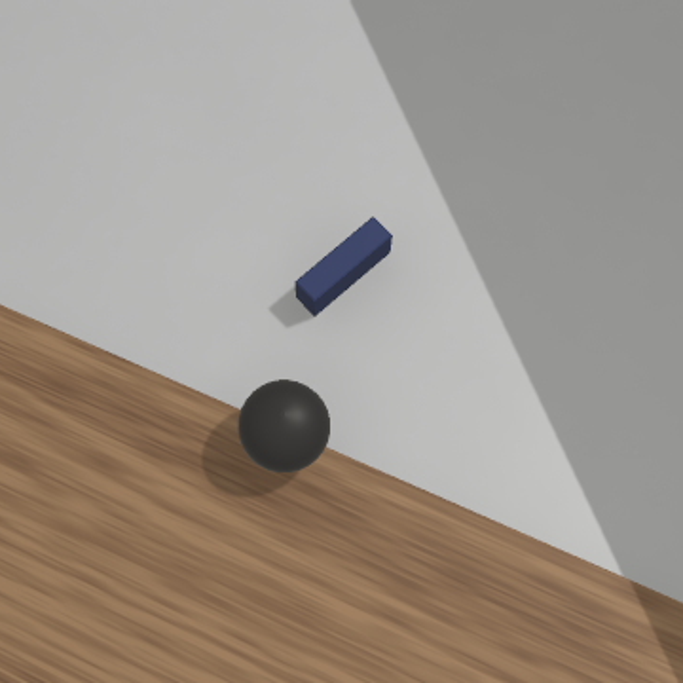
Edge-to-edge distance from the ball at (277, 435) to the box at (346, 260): 0.043 meters
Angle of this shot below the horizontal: 71°
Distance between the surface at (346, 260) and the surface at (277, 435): 0.100 meters
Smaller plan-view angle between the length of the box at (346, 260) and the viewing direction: 46°
